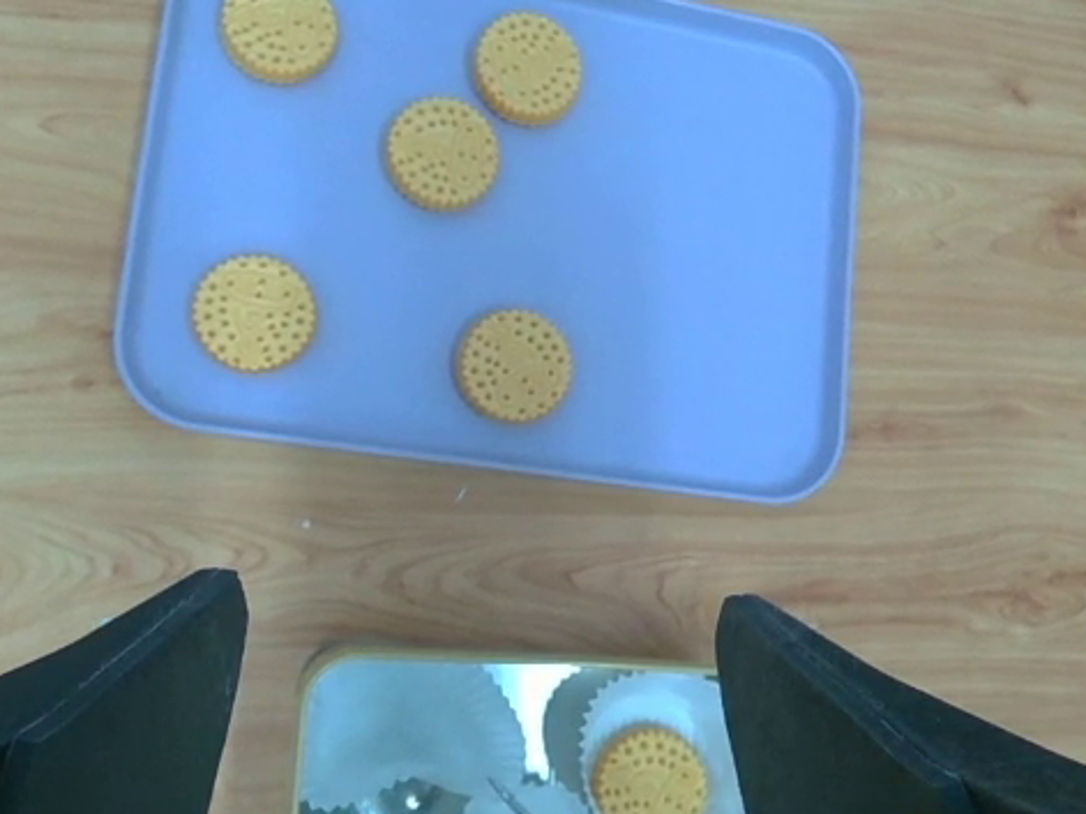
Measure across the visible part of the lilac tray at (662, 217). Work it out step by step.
Physical size ~ 31.2 cm
Opposite edges: (141, 160), (852, 252)
Size in pixels = sqrt((852 - 141)**2 + (252 - 160)**2) = 717 px
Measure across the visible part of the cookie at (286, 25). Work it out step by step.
Physical size ~ 4.7 cm
Opposite edges: (222, 25), (337, 25)
Size in pixels = 337 - 222 = 115 px
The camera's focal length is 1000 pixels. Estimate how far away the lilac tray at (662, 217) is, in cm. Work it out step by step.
Distance from the camera = focal length * physical size / size in pixels = 1000 * 31.2 / 717 = 43.5 cm
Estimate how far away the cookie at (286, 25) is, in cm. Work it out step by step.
Distance from the camera = focal length * physical size / size in pixels = 1000 * 4.7 / 115 = 40.9 cm
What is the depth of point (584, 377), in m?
0.427
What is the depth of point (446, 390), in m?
0.414
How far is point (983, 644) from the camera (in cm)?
45.4
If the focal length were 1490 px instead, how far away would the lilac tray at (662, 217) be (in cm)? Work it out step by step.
Distance from the camera = focal length * physical size / size in pixels = 1490 * 31.2 / 717 = 64.8 cm
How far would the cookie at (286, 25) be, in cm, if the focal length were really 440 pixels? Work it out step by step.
Distance from the camera = focal length * physical size / size in pixels = 440 * 4.7 / 115 = 18.0 cm
